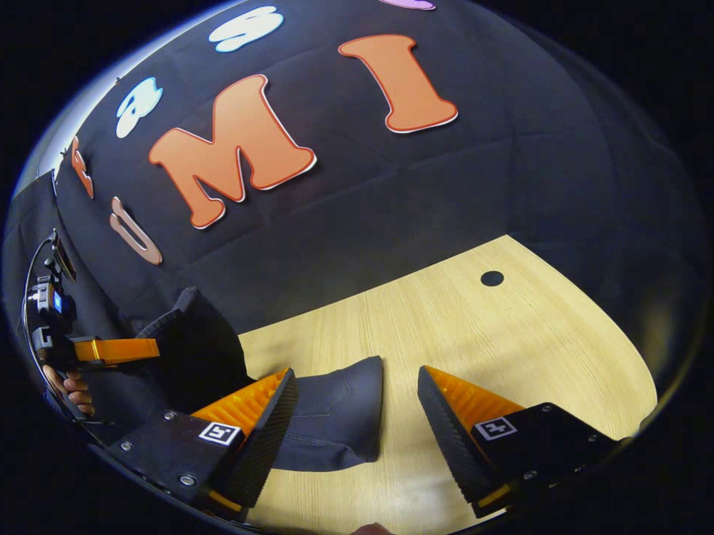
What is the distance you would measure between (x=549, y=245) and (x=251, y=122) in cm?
92.5

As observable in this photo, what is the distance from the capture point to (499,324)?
1.265ft

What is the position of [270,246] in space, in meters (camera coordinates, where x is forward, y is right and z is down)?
(0.556, -0.212, -0.060)

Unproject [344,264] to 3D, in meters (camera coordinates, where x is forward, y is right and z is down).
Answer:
(0.600, -0.031, -0.010)

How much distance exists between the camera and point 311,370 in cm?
48.7

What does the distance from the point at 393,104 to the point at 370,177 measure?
190 mm

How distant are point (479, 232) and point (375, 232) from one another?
0.283 m

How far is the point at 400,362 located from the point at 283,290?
1.300 feet

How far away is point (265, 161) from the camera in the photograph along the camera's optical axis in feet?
1.374

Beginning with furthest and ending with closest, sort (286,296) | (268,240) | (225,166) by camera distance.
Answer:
(286,296) → (268,240) → (225,166)

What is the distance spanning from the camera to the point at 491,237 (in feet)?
1.906

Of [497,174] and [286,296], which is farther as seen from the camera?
[286,296]

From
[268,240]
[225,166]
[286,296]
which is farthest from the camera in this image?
[286,296]

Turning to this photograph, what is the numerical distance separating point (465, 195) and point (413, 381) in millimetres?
470

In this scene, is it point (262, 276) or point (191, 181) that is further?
point (262, 276)

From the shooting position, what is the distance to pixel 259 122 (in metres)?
0.362

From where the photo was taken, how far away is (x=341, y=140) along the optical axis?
0.409 metres

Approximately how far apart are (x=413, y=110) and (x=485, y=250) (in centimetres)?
45.7

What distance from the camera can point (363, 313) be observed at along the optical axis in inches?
23.49

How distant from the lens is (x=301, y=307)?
2.283 ft

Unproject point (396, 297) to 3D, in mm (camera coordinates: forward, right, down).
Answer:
(597, 102, 87)

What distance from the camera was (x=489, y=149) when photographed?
1.422 feet
